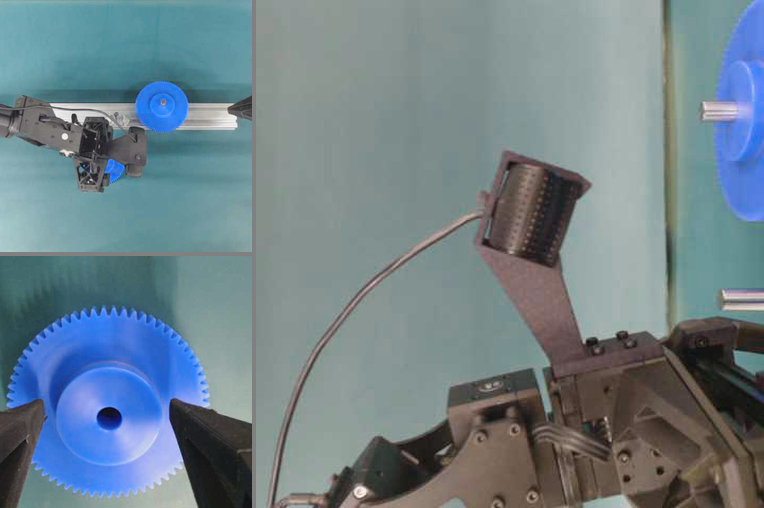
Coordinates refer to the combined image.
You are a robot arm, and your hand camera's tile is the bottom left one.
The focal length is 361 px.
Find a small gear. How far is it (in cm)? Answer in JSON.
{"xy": [108, 419], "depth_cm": 17.9}
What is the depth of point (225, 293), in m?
0.181
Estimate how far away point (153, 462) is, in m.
0.191
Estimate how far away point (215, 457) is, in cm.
11.0
